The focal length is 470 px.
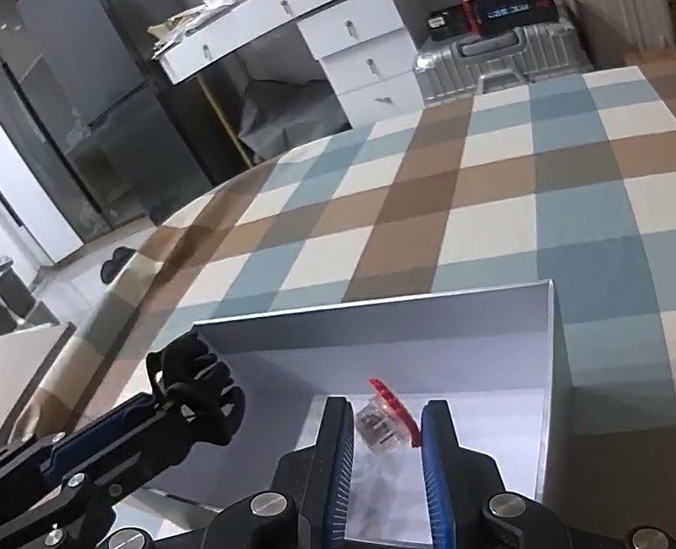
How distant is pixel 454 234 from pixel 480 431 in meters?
0.158

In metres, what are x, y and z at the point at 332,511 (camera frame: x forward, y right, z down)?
(0.077, -0.002, 0.042)

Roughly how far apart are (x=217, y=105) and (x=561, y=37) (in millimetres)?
1417

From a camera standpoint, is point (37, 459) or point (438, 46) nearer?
point (37, 459)

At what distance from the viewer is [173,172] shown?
2.045 metres

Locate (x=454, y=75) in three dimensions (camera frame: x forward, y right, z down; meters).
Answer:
(1.193, 0.312, -0.553)

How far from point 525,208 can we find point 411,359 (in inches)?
6.16

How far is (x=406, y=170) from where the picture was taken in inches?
16.78

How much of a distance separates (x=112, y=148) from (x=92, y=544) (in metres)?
2.276

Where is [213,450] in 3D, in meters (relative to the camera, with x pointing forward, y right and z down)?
(0.232, -0.068, 0.092)

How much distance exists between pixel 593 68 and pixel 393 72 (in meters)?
0.663

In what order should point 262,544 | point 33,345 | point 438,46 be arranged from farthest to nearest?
point 438,46, point 33,345, point 262,544

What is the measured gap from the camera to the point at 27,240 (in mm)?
2898

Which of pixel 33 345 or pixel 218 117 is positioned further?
pixel 218 117

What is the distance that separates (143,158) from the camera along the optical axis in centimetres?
203.1

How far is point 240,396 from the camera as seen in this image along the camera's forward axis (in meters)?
0.191

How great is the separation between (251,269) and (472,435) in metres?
0.272

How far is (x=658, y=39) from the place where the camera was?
1.053m

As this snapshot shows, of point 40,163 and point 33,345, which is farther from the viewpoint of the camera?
point 40,163

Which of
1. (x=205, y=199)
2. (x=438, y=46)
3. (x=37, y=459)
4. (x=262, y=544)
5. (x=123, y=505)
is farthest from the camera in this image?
(x=438, y=46)

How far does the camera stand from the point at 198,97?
193.4 centimetres

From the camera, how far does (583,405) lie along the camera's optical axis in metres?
0.175

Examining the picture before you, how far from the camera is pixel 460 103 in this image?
0.509m
